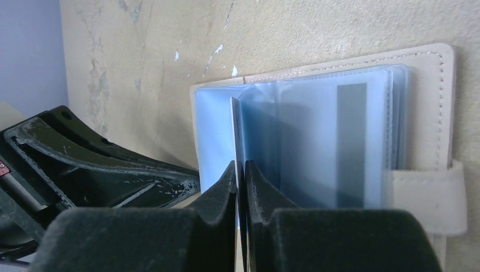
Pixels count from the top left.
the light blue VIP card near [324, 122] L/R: right
